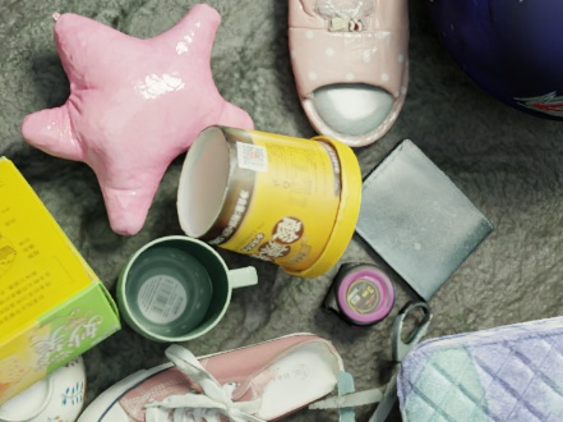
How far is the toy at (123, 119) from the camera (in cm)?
96.4
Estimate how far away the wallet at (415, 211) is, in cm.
105.7
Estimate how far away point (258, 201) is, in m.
0.897
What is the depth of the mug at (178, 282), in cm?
95.3
